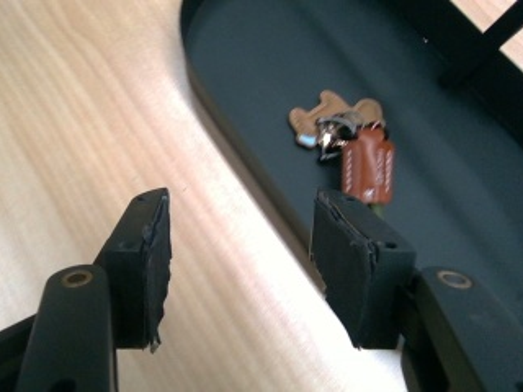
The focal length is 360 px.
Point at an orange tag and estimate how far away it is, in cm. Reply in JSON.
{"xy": [370, 151], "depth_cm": 19.4}
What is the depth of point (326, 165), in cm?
21.5
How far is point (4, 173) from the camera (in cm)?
21.8
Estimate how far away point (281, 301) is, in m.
0.195
